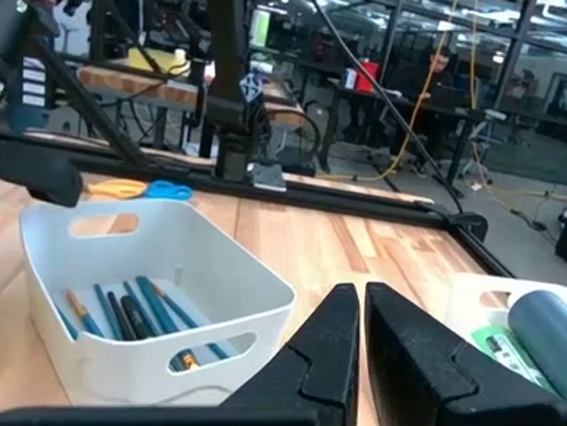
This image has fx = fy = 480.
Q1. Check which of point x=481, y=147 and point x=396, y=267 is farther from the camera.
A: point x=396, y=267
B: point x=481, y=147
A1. B: point x=481, y=147

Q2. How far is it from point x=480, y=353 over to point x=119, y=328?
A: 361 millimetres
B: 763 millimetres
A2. A: 361 millimetres

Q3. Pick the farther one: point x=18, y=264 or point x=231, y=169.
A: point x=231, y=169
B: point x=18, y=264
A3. A: point x=231, y=169

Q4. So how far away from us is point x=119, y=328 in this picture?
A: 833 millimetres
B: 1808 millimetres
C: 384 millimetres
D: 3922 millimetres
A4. C: 384 millimetres

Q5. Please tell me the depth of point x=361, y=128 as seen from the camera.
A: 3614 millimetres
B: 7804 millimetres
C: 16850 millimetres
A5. A: 3614 millimetres

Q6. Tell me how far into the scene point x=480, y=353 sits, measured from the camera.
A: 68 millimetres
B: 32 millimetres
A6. A: 68 millimetres

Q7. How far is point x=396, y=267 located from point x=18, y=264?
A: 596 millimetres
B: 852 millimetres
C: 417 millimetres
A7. C: 417 millimetres

